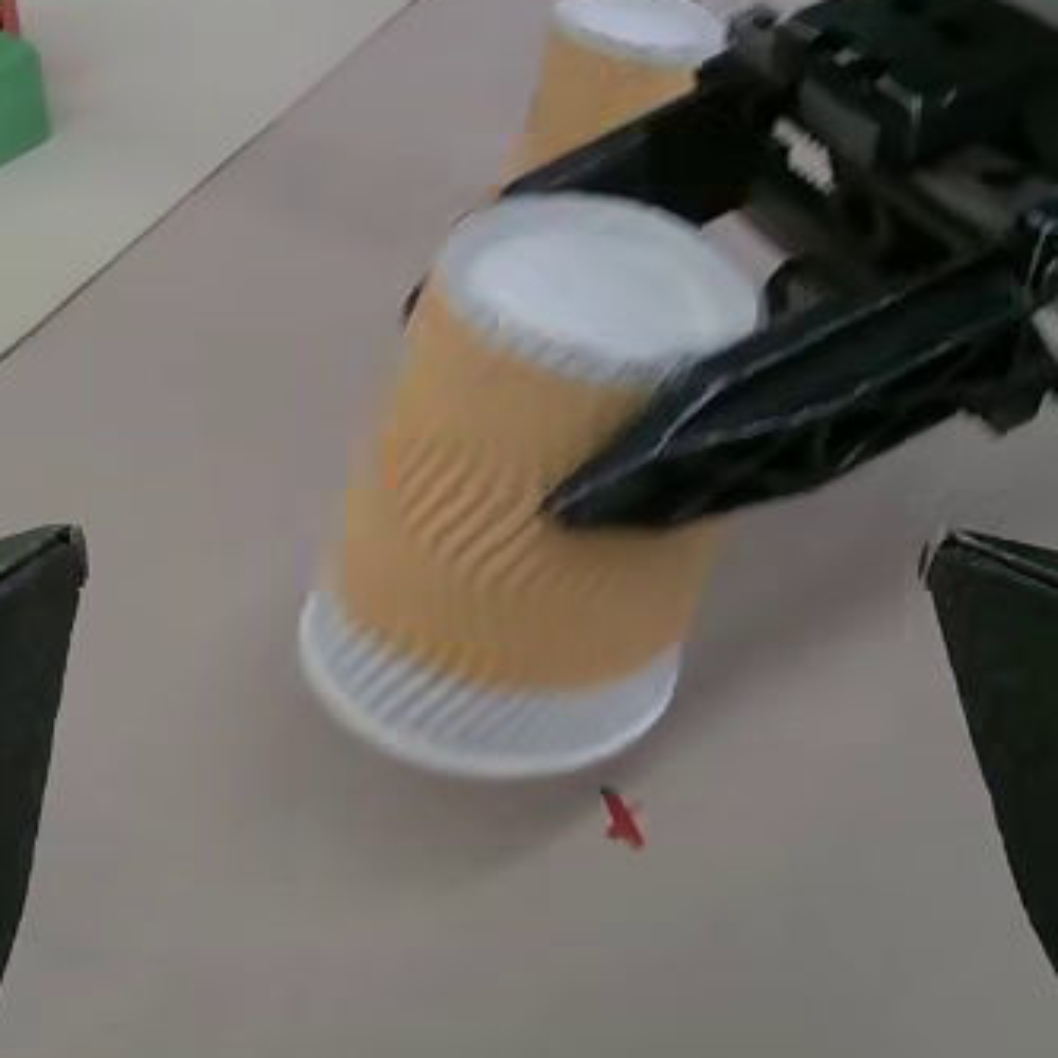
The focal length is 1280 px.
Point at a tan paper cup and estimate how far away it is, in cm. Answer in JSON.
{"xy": [525, 494], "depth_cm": 20.8}
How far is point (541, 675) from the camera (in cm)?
23.3
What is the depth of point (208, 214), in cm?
45.2
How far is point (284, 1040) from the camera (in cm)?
23.2
